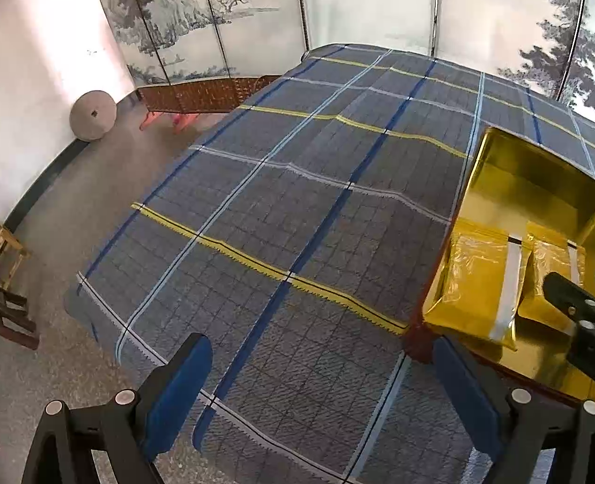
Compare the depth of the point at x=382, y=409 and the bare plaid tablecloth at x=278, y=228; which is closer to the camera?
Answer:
the point at x=382, y=409
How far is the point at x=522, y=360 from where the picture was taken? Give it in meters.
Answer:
0.148 m
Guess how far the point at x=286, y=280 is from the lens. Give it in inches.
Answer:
8.6 in
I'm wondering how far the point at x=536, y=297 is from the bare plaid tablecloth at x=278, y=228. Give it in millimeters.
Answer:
218 mm
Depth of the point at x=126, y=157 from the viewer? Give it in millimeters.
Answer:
1694 mm
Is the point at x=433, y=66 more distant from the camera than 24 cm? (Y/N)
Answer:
Y
